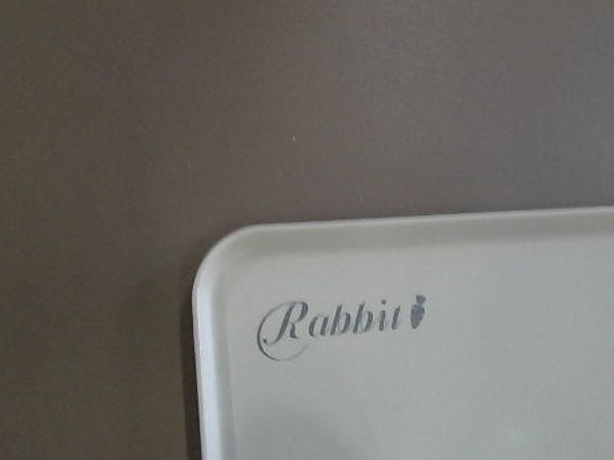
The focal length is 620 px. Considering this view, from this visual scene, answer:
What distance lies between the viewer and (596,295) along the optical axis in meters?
0.332

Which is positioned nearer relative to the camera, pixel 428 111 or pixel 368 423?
pixel 368 423

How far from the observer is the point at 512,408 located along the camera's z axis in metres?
0.308

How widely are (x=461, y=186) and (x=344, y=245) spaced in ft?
0.248

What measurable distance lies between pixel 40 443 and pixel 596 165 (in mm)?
323

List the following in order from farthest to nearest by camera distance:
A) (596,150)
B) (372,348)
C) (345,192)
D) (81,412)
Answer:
(596,150), (345,192), (372,348), (81,412)

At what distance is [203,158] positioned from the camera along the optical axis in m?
0.318

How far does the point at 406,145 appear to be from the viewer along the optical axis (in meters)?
0.339

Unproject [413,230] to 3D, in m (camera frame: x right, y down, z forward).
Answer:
(0.055, 0.000, 0.321)

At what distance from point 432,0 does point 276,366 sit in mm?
230

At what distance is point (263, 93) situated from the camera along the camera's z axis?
1.092 feet

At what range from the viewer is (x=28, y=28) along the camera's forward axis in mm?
321

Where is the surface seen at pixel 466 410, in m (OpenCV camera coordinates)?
(0.079, 0.090, 0.304)

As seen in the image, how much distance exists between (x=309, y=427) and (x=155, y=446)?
0.071 metres

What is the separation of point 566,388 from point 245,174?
0.199m

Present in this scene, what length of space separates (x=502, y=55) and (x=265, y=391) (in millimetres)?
235

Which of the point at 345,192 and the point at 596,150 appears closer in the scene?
the point at 345,192

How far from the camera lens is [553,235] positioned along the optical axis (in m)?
0.337

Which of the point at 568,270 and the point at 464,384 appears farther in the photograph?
the point at 568,270

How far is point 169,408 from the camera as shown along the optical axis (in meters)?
0.284

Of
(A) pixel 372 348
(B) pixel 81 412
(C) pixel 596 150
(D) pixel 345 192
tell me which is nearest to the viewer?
(B) pixel 81 412

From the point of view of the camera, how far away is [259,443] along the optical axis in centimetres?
28.5

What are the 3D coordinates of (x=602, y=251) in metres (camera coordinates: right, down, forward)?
(0.163, 0.012, 0.339)
